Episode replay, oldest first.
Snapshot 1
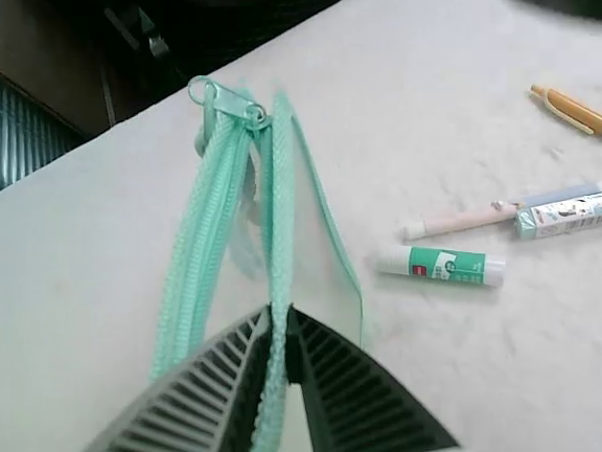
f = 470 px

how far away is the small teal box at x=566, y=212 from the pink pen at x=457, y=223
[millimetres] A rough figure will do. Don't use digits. sixty-three millimetres
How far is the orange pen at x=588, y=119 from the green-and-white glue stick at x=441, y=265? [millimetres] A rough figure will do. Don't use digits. one hundred forty-two millimetres
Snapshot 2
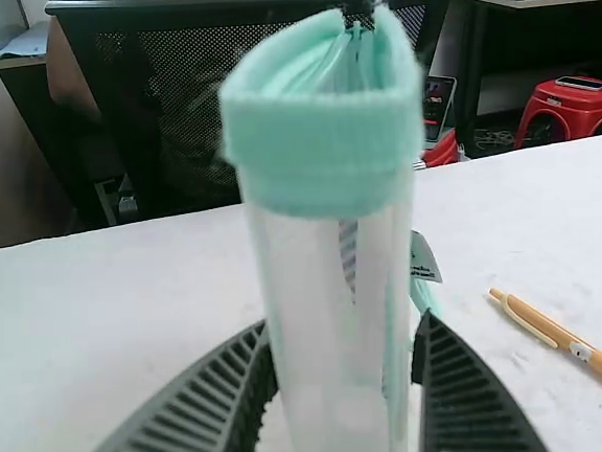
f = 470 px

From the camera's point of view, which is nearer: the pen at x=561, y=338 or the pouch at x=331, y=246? the pouch
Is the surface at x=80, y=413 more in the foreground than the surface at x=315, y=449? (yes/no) no
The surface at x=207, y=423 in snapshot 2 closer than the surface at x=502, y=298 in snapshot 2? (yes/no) yes
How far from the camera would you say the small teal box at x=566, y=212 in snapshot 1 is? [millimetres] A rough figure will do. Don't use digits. two hundred ninety-three millimetres
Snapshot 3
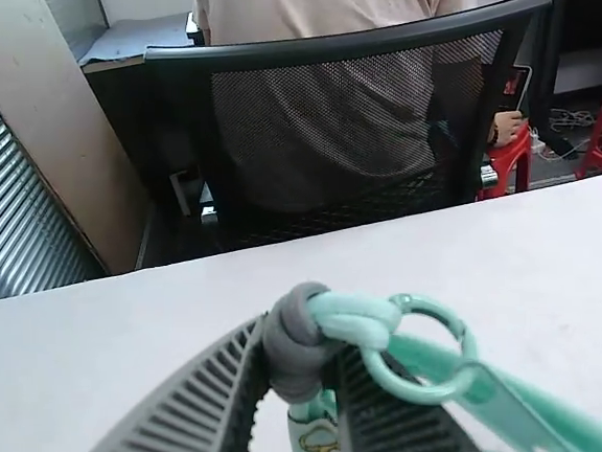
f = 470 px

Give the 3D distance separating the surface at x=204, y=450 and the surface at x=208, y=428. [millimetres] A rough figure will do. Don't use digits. five millimetres
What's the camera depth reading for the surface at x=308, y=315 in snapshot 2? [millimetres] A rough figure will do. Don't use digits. ninety-nine millimetres
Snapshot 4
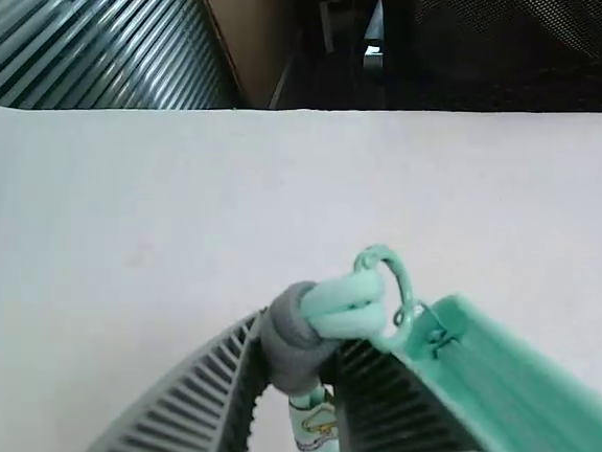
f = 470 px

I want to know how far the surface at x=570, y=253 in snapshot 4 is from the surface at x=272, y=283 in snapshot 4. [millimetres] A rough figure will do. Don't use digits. one hundred sixty-seven millimetres
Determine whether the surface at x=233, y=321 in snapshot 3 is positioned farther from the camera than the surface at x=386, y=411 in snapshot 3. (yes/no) yes
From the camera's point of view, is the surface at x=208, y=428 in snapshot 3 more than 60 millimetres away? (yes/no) yes
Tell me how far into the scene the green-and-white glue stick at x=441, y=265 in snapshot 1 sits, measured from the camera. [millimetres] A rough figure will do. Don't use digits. two hundred ninety-nine millimetres
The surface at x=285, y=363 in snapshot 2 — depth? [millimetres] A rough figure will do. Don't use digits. one hundred ten millimetres
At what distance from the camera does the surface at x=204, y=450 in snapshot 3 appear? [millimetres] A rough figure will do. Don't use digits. eighty-seven millimetres
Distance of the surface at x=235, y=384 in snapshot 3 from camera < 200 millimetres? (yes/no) yes
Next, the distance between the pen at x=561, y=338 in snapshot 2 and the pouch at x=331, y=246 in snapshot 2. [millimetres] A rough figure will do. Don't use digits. two hundred forty-nine millimetres
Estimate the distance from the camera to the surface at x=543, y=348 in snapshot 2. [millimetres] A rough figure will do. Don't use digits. two hundred seventy-nine millimetres
